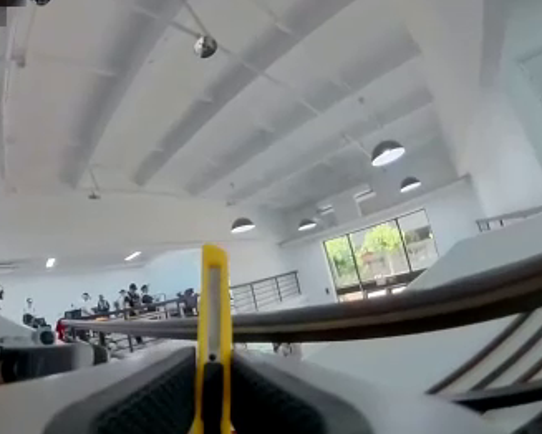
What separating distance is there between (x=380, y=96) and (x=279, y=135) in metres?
1.957

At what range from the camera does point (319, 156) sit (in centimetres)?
551.6

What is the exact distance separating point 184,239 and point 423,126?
19.791 ft

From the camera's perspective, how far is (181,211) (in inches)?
216.92

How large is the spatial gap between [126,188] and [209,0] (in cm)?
386.5

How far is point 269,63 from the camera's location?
9.727 ft

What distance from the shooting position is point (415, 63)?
3542 millimetres

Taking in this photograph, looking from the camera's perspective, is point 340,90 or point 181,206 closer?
point 340,90

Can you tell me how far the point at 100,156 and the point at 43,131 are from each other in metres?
1.234

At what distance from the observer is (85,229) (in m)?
3.858

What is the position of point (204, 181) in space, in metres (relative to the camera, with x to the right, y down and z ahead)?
(-1.495, -0.828, 5.516)

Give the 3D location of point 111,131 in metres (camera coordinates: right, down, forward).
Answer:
(-2.196, -1.254, 2.979)

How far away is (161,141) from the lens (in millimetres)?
3980

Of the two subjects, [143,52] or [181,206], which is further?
[181,206]

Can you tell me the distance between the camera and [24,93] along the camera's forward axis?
69.21 inches

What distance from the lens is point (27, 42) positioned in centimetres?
125.5

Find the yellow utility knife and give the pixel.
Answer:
(214,340)

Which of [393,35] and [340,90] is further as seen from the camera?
[340,90]
